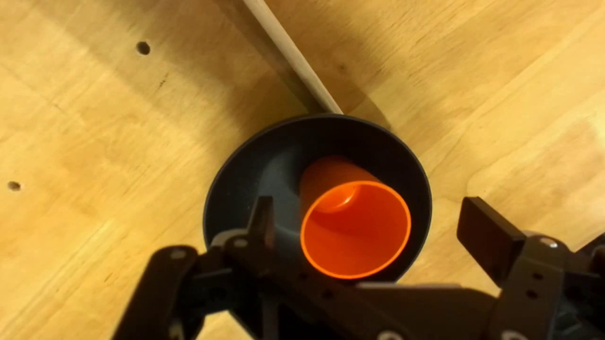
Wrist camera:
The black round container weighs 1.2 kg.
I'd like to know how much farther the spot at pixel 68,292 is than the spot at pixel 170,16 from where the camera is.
The offset in depth of the spot at pixel 68,292 relative to the spot at pixel 170,16 is 3.2 inches.

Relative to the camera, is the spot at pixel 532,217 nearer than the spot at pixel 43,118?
No

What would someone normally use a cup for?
Holding drinks

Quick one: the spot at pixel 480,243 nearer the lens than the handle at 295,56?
Yes

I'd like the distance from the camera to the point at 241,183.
The camera sees the point at 241,183 at a depth of 11.0 inches.

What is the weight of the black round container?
1.2 kg

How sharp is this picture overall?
It is somewhat soft and grainy, though the main shapes are still clear.

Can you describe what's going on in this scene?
The view looks down on a light wooden surface with a couple of small dark holes in it. An orange cup sits tilted inside a round black container, and a pale stick extends away from the container's edge. Dark gripper jaws reach in from the bottom of the picture.

